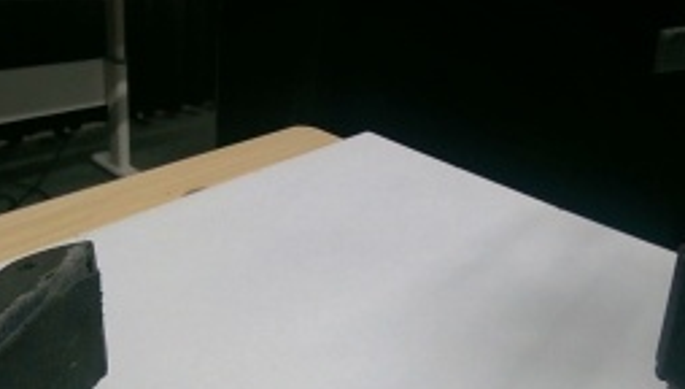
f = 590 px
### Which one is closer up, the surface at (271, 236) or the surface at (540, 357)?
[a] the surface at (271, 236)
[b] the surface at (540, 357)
b

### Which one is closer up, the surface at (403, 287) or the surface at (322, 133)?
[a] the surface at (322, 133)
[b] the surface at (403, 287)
b

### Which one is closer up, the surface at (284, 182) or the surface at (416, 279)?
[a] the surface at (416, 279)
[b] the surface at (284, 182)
a

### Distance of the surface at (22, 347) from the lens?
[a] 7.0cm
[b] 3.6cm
a

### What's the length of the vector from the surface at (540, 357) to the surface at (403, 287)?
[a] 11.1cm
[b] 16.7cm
a

